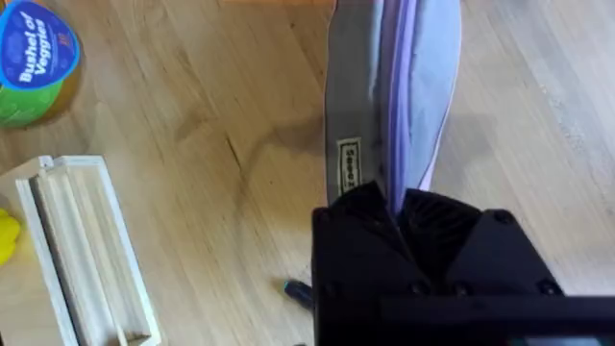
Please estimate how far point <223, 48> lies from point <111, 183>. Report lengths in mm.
My estimate is 167 millimeters.
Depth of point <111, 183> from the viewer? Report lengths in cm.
It's roughly 33.6 centimeters from the lens.
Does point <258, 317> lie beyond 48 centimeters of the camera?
No.
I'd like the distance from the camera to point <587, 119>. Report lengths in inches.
Looks like 9.6 inches.
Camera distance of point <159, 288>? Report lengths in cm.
Estimated at 32.7 centimeters.
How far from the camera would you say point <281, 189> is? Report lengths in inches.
11.6 inches, roughly.
